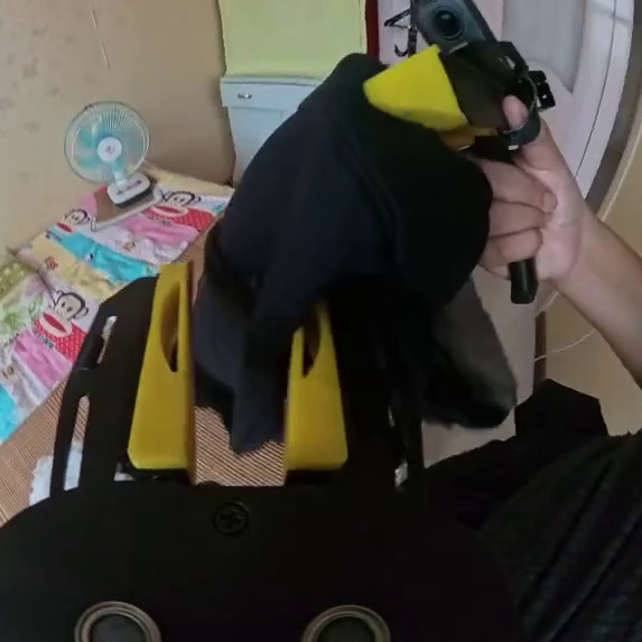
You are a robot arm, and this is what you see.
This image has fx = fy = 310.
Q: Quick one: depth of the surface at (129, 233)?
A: It's roughly 112.1 centimeters from the lens.
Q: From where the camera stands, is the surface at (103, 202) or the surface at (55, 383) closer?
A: the surface at (55, 383)
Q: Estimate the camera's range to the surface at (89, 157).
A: About 97.6 centimeters from the camera.
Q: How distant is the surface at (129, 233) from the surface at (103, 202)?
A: About 39.9 centimeters.
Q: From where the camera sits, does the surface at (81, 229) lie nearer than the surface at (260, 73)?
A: yes
